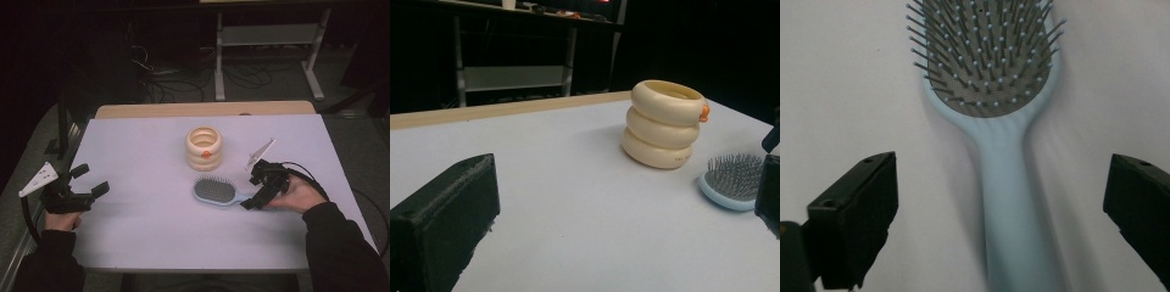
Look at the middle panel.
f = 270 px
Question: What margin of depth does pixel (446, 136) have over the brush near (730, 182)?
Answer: 5.0 centimeters

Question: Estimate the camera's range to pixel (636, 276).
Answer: 21.2 centimeters

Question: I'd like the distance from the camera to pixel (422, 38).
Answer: 119.9 centimeters

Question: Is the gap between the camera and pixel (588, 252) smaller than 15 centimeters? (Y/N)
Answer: N

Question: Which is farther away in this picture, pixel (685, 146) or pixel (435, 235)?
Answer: Pixel (685, 146)

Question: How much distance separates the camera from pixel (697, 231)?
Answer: 26.5 centimeters

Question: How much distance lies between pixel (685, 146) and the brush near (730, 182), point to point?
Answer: 7.1 centimeters

